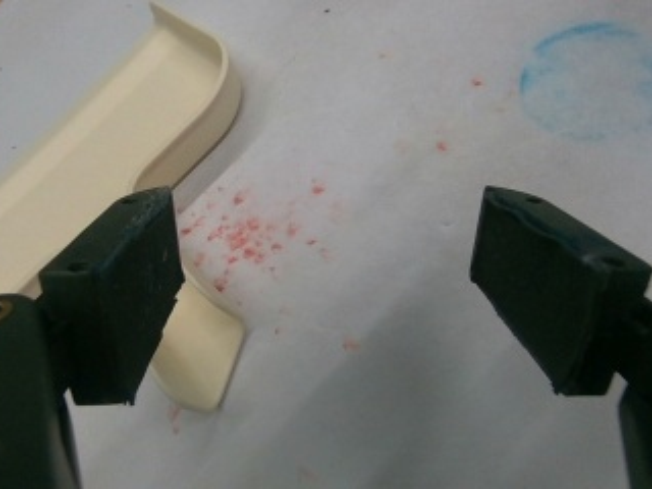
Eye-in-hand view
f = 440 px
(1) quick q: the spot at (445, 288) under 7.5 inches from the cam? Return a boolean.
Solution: True
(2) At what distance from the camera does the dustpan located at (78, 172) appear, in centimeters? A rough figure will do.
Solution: The depth is 21 centimeters.
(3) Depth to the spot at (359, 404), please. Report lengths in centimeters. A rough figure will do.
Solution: Roughly 13 centimeters.
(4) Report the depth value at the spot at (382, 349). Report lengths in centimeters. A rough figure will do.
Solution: Looks like 13 centimeters.
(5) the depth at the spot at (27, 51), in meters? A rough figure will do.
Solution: It's 0.28 meters away.
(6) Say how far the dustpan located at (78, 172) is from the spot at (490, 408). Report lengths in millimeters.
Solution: About 201 millimeters apart.
